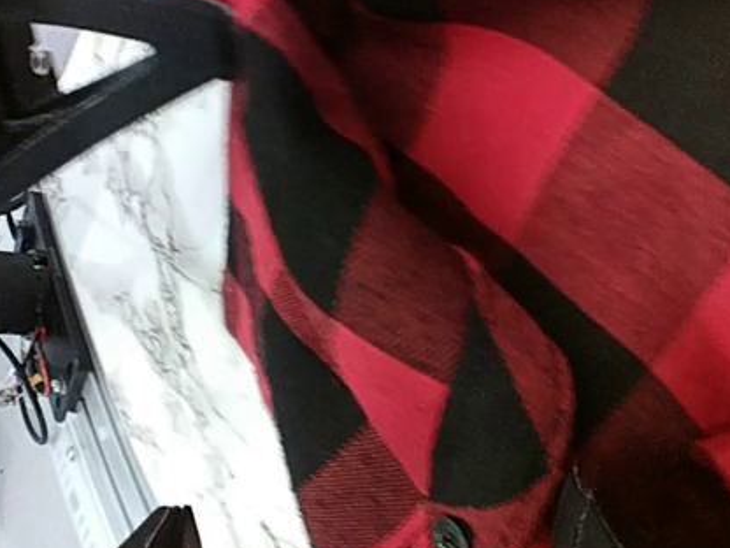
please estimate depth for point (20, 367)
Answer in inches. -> ~14.9 inches.
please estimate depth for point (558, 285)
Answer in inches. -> ~4.7 inches.
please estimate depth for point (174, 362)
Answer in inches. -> ~10.9 inches.
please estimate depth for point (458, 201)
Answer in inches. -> ~5.4 inches.
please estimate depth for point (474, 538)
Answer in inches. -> ~4.1 inches.
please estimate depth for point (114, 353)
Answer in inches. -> ~12.8 inches.
